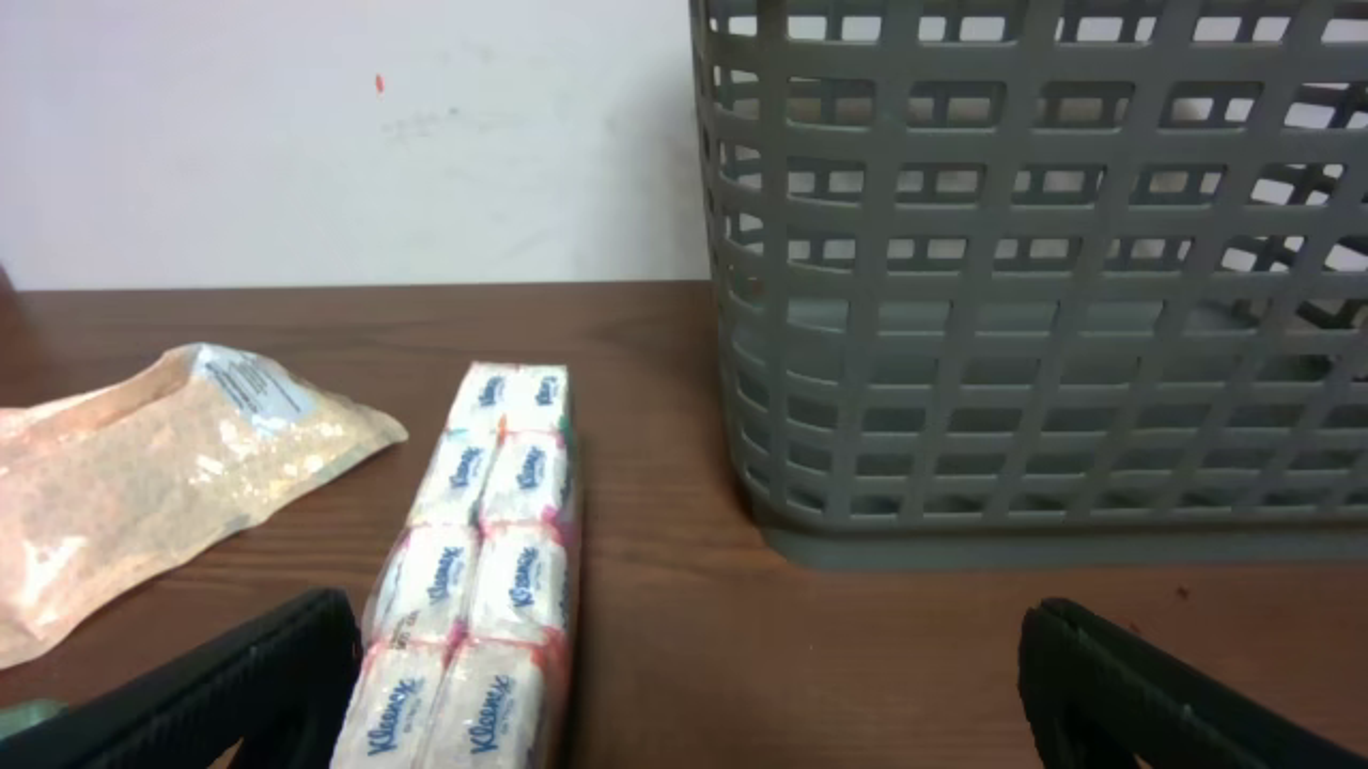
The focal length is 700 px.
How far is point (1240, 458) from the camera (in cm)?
27.4
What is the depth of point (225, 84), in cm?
53.1
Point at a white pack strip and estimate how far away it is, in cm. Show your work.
Pixel: (492, 701)
Edge pixels: (437, 704), (543, 704)
Apparent size = 543 - 437 = 106 px
Real size ≈ 3.0 cm
Depth = focal length × real size / apparent size = 700 × 3.0 / 106 = 19.8 cm
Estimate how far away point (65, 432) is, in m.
0.338
